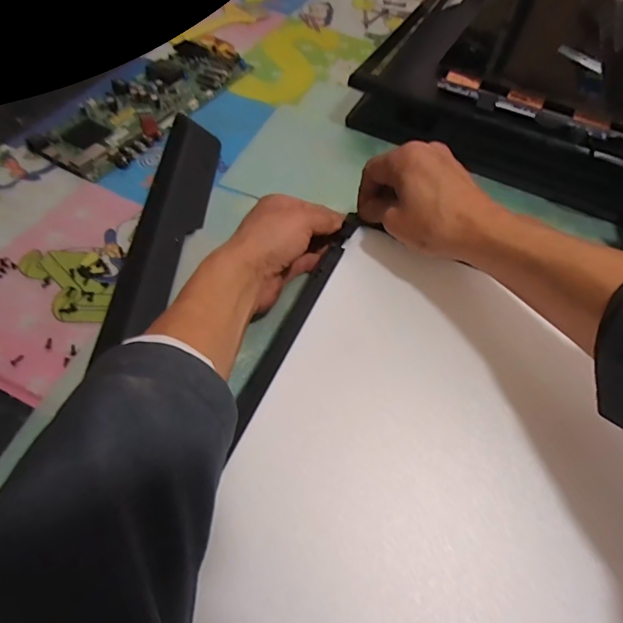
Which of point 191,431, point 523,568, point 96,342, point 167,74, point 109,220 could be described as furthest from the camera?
point 167,74

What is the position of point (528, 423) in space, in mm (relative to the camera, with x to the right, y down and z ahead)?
(152, 78, 305)

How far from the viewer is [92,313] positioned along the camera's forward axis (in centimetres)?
37.4

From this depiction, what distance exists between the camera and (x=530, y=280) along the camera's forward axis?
274 millimetres

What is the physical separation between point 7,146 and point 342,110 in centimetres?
39.0

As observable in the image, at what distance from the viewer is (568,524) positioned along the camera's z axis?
0.274m

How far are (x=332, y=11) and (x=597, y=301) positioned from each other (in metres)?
0.691

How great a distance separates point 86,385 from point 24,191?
0.328 m

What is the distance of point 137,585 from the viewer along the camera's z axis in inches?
6.49

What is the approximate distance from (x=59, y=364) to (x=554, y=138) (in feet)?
1.655

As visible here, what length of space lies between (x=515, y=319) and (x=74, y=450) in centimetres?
30.5

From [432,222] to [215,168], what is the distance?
27.6cm

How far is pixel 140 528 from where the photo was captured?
17.9 centimetres

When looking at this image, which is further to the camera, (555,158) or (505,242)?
(555,158)

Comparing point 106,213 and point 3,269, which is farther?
point 106,213

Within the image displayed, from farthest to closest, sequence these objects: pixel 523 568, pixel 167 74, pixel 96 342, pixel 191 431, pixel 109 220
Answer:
pixel 167 74 → pixel 109 220 → pixel 96 342 → pixel 523 568 → pixel 191 431

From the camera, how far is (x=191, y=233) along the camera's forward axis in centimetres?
42.9

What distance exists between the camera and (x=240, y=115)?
54.4 cm

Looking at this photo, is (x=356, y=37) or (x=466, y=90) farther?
(x=356, y=37)

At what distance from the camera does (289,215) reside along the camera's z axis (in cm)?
35.0

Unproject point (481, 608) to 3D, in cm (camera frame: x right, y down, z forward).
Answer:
(10.5, 18.3, 26.8)

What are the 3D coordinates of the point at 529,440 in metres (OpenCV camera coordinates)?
(0.150, 0.089, 0.300)

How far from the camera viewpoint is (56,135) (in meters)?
0.485
